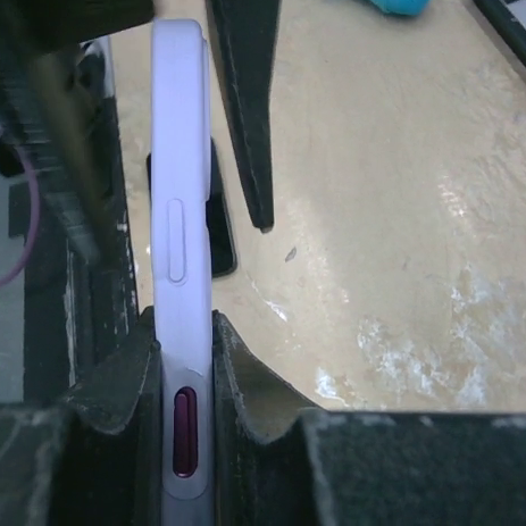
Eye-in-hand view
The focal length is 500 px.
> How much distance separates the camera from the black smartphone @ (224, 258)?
approx. 43 cm
